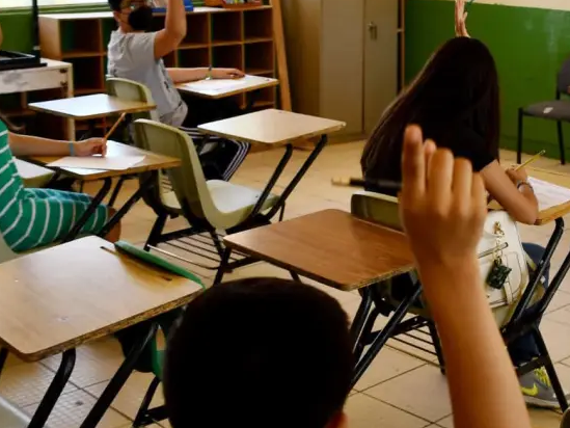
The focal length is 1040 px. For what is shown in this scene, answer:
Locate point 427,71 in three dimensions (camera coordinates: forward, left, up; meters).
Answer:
(2.65, -0.37, 0.37)

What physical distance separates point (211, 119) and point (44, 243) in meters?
1.89

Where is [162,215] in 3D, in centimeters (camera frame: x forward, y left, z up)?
(416, 47, 0)

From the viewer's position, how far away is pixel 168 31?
464 centimetres

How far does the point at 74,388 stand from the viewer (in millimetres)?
3493

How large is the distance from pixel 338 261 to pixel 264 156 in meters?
4.45

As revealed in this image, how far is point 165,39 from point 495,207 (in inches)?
88.8

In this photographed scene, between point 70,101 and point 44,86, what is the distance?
1276 mm

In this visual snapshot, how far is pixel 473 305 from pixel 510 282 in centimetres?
217

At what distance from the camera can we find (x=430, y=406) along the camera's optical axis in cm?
325

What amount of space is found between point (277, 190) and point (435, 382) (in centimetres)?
266

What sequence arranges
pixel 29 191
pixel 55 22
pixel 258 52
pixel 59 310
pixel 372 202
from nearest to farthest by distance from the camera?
pixel 59 310 < pixel 372 202 < pixel 29 191 < pixel 55 22 < pixel 258 52

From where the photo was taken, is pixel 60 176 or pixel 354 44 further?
pixel 354 44

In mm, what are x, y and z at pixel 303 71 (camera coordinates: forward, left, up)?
(7217, -132, 993)

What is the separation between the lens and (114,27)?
6448 mm

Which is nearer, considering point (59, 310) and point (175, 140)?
point (59, 310)

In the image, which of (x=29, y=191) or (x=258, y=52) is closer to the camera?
(x=29, y=191)

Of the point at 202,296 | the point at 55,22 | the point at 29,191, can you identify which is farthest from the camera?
the point at 55,22

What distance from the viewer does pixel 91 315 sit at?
2.09 m

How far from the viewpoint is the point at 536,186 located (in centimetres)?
311

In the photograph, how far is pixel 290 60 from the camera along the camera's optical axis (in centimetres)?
732

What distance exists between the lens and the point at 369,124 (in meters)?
7.46

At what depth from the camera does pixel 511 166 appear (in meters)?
3.09
